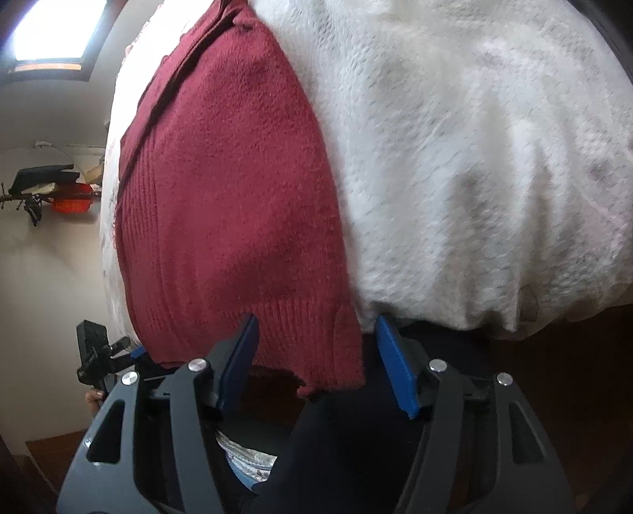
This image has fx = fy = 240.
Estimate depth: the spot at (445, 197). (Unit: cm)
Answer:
Roughly 10.1cm
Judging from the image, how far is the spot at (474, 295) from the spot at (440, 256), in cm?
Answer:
Roughly 2.9cm
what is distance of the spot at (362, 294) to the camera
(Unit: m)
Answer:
Roughly 0.130m
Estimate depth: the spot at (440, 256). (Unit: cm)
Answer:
Roughly 10.7cm
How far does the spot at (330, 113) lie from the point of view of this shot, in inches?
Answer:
Roughly 5.1in
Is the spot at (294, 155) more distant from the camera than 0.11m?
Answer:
Yes
